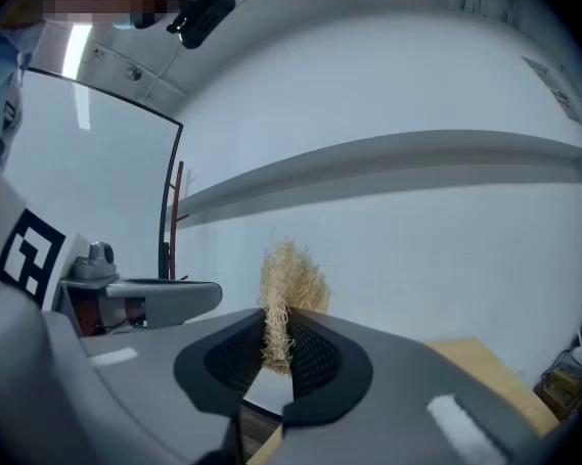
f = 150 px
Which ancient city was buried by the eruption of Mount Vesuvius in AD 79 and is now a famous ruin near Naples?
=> The city was Pompeii.
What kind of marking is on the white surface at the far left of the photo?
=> It has a black and white square pattern that looks like a fiducial marker.
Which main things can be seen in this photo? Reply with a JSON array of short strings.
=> ["gripper jaws", "shaggy fibrous bundle", "whiteboard", "wall", "long ledge", "ceiling light", "black and white marker"]
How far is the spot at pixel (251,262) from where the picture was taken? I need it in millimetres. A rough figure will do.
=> 758 mm
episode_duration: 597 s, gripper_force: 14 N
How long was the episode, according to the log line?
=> 597 seconds
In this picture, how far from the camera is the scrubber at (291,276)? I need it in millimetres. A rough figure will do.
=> 110 mm
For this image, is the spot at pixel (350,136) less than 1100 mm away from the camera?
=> Yes
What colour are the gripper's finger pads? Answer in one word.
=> Black
